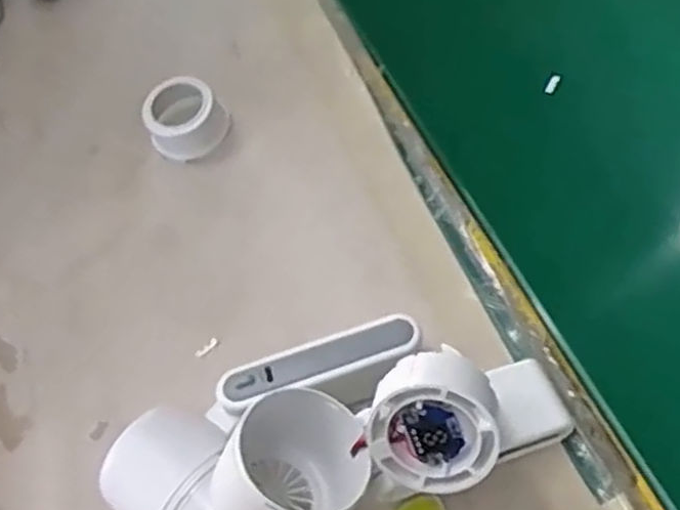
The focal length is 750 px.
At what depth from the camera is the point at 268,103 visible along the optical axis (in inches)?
20.33

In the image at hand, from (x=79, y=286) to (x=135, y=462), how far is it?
0.137 m

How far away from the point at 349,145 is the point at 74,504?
0.262 m

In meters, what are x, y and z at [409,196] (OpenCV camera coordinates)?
(0.043, -0.037, 0.461)

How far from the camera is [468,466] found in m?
0.307

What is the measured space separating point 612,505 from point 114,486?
0.769ft

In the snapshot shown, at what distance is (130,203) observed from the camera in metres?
0.499

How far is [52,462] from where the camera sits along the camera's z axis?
0.412 metres

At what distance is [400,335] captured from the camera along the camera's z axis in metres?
0.370

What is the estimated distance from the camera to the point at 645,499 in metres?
0.356

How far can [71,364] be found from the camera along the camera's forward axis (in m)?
0.437

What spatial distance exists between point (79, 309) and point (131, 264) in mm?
39

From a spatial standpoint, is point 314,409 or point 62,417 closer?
point 314,409

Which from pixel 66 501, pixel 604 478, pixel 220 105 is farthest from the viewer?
pixel 220 105

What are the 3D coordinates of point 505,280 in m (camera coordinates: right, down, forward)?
(0.095, 0.014, 0.425)

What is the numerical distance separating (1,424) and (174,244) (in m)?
0.137

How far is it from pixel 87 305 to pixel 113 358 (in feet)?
0.126

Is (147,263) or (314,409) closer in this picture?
(314,409)

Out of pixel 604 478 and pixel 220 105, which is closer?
pixel 604 478

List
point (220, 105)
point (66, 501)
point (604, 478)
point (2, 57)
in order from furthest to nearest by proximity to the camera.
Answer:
point (2, 57) > point (220, 105) > point (66, 501) > point (604, 478)

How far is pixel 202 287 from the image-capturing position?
44.4 cm

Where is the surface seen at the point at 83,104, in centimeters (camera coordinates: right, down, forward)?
(-21.5, -12.7, 64.0)

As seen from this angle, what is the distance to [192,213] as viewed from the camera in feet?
1.582
